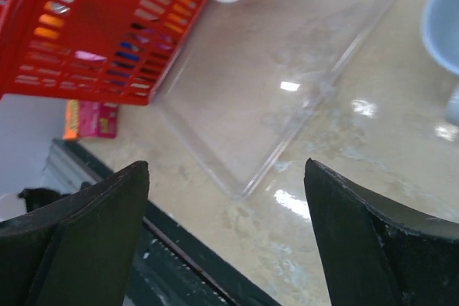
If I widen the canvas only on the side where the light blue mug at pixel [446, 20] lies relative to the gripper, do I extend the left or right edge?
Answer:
Right
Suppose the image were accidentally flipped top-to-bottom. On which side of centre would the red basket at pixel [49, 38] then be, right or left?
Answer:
Left
